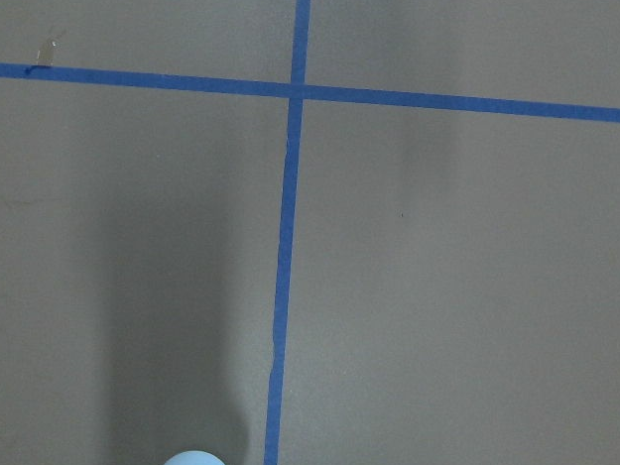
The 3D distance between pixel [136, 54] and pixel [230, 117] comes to 81 mm.
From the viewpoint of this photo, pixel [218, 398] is 340 mm away.
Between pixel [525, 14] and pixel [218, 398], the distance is 364 mm.
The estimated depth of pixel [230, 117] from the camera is 332 mm.
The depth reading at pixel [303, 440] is 343 mm.
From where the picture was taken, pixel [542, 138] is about 342 mm away.
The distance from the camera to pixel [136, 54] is 328 mm.
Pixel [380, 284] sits 341 mm from the camera.
